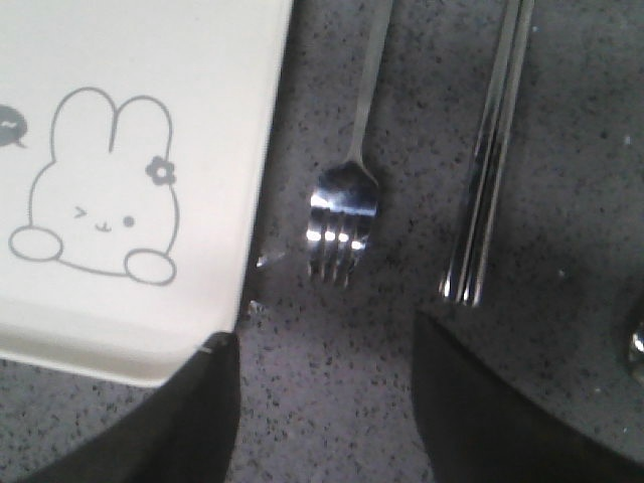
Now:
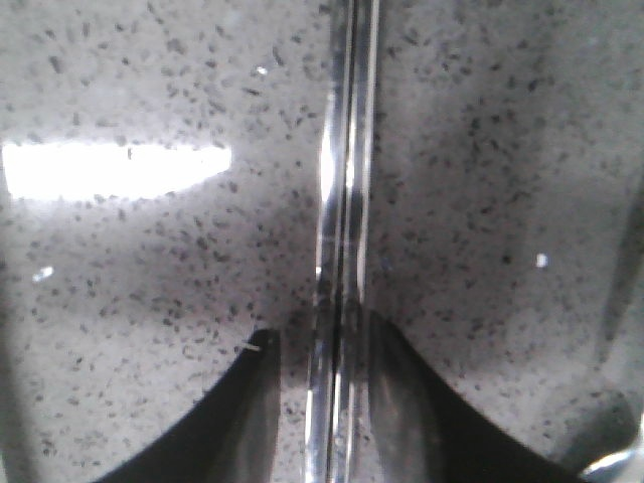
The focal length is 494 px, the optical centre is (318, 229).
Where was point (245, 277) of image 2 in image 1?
[434, 121]
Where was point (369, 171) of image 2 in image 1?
[524, 62]
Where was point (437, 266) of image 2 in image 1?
[560, 132]
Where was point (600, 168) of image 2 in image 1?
out of view
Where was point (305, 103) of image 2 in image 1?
[492, 16]
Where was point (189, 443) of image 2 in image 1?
on the gripper
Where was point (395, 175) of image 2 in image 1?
[539, 67]
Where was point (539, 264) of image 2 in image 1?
[628, 142]
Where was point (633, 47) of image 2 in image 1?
out of view
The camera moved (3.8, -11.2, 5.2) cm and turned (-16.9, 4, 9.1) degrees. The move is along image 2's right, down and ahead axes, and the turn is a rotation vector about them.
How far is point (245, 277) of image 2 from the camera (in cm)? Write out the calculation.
Same point in image 1: (434, 121)
Lens distortion: small
Corrected for the turn = (434, 121) rotated by (16.9, -4, -9.1) degrees = (377, -61)
Disparity in y = -61 − 277 = -338 px
Pixels from centre = -61 − 229 = -290 px
Depth = (focal length × move down − pixels from centre × move ahead) ÷ disparity = (494 × (-11.2) − (-290) × 5.2) ÷ (-338) = (-5532.8 − (-1508)) ÷ (-338) = -4024.8 ÷ (-338) = 11.9 cm
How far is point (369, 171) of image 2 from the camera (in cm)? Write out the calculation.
Same point in image 1: (524, 62)
Lens distortion: small
Corrected for the turn = (524, 62) rotated by (16.9, -4, -9.1) degrees = (471, -151)
Disparity in y = -151 − 171 = -322 px
Pixels from centre = -151 − 229 = -380 px
Depth = (focal length × move down − pixels from centre × move ahead) ÷ disparity = (494 × (-11.2) − (-380) × 5.2) ÷ (-322) = (-5532.8 − (-1976)) ÷ (-322) = -3556.8 ÷ (-322) = 11.0 cm
